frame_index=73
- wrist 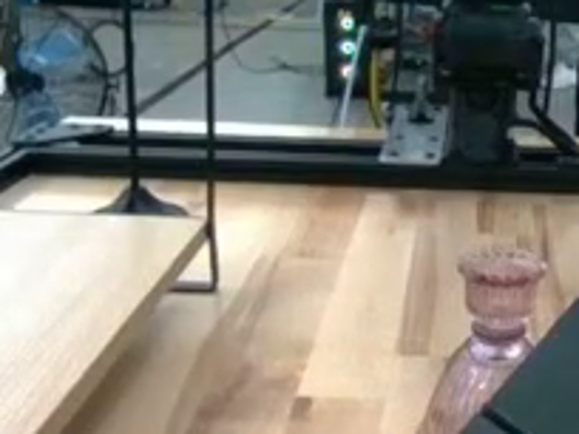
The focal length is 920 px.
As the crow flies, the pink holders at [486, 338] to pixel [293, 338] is 7 inches.
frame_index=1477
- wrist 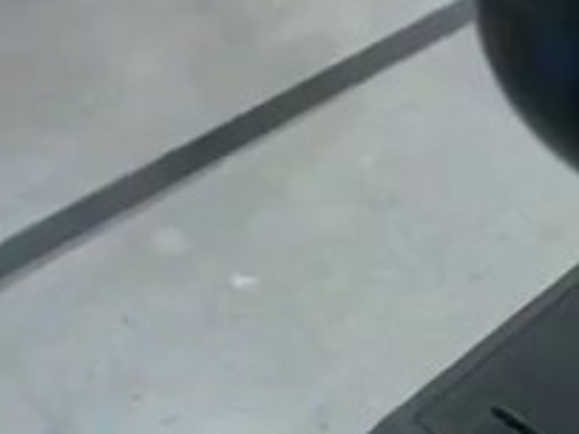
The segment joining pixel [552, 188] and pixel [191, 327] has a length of 23 inches.
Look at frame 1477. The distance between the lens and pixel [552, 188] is 57 inches.
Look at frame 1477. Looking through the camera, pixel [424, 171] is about 60 inches away.
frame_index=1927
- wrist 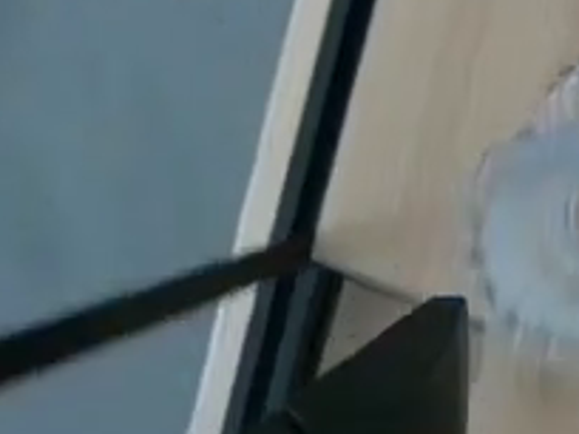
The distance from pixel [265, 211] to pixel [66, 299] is 50 inches.
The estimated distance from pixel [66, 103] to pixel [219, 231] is 12 inches.
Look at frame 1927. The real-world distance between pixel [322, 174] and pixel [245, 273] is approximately 2 inches.
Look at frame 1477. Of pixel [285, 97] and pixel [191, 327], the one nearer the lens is pixel [191, 327].
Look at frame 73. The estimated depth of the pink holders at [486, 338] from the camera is 15 inches.
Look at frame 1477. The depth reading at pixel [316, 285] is 55 inches.
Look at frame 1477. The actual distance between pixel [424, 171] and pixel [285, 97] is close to 13 inches.
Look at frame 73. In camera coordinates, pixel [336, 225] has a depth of 27 inches.
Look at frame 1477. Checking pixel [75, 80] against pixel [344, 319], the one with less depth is pixel [344, 319].
